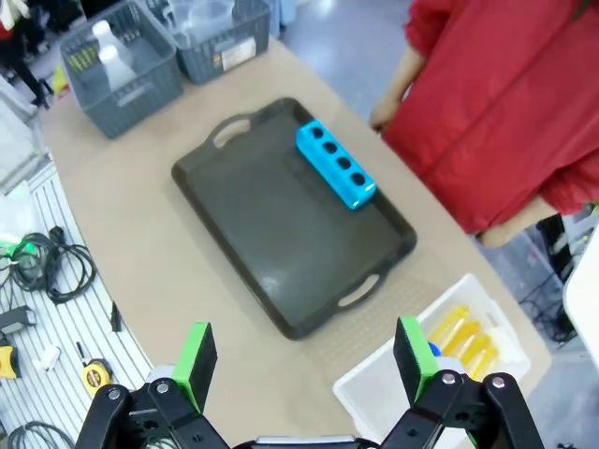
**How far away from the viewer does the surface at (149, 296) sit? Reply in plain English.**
The distance between the lens and the surface at (149, 296) is 21.6 inches.

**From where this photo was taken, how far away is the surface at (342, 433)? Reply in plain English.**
Along the camera's viewing axis, the surface at (342, 433) is 19.2 inches out.

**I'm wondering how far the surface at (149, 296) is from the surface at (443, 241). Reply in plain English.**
The actual distance between the surface at (443, 241) and the surface at (149, 296) is close to 21.3 inches.

